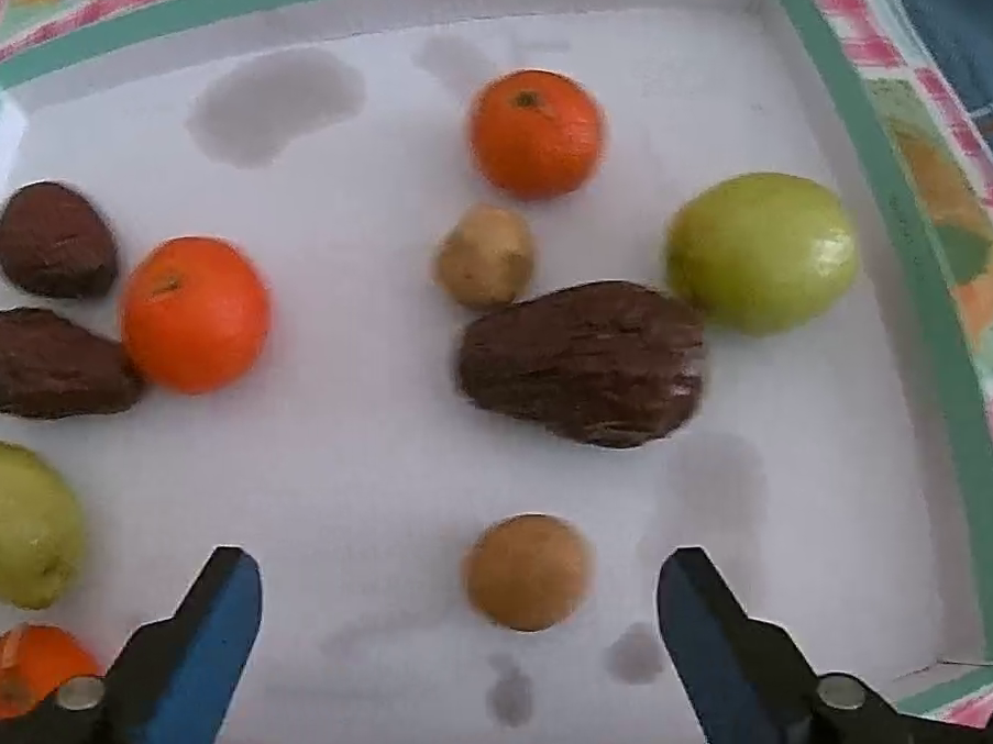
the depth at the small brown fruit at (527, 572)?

It's roughly 0.136 m from the lens.

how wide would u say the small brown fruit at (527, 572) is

About 0.026 m.

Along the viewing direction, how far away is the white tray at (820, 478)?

Approximately 0.155 m.

